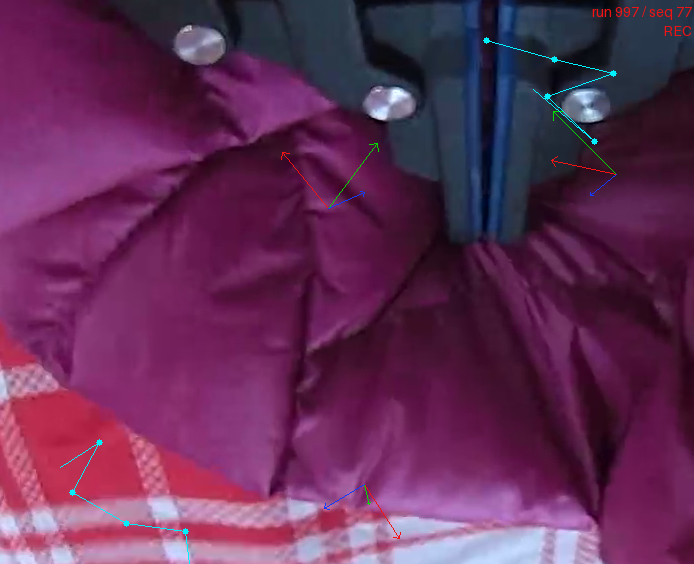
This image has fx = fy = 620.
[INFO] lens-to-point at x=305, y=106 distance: 93 millimeters
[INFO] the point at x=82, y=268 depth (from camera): 99 millimeters
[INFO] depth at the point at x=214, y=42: 73 millimeters
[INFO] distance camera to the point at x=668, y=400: 94 millimeters
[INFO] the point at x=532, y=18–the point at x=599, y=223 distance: 48 millimeters
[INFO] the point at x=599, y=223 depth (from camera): 104 millimeters
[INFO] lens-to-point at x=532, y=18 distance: 68 millimeters
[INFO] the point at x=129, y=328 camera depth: 102 millimeters
